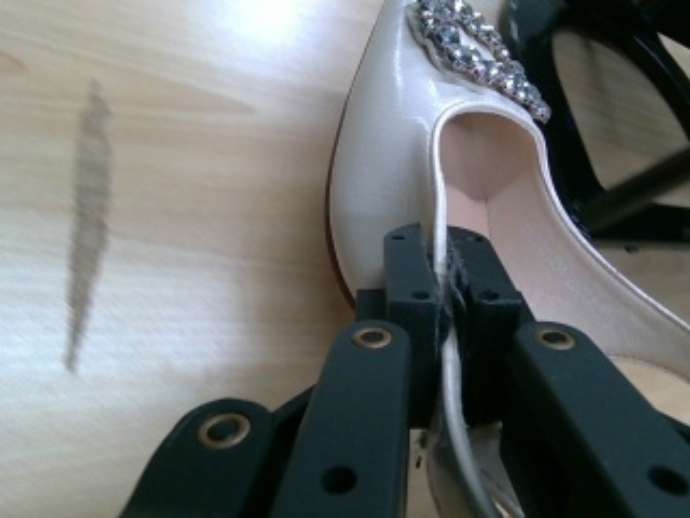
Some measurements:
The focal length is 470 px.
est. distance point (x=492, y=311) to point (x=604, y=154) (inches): 11
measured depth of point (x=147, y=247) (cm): 15
